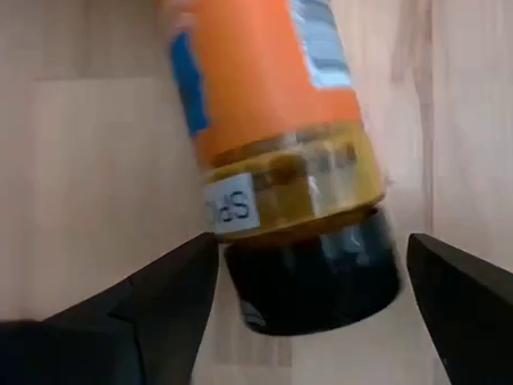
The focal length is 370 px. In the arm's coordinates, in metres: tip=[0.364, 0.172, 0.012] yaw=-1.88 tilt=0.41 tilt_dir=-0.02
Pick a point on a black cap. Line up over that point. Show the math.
Black cap: pixel (311, 277)
Where the gripper would land: (316, 244)
Gap right in the picture ~ 0.000 m
Gap up in the picture ~ -0.004 m
Picture right, in the arm's axes = (cos(yaw), sin(yaw)) = (cos(-1.88), sin(-1.88)) = (-0.304, -0.953)
Picture up, in the arm's axes = (-sin(yaw), cos(yaw)) = (0.953, -0.304)
Move = gap right * picture right + gap up * picture up = 0.000 * (-0.304, -0.953) + (-0.004) * (0.953, -0.304) = (-0.004, 0.001) m
New position = tip + move = (0.364, 0.172) + (-0.004, 0.001) = (0.360, 0.173) m
Length of the move = sqrt((-0.004)**2 + 0.001**2) = 0.004 m
Already lined up (within 0.02 m)? 0.004 < 0.02, so yes
